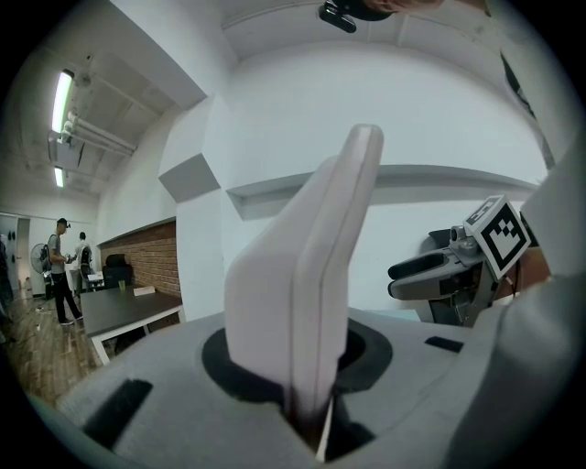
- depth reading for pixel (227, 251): 68 centimeters
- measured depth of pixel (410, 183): 63 centimeters
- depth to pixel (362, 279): 67 centimeters
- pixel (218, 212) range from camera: 66 centimeters
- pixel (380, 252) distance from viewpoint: 66 centimeters
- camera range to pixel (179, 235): 74 centimeters
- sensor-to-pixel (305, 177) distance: 65 centimeters
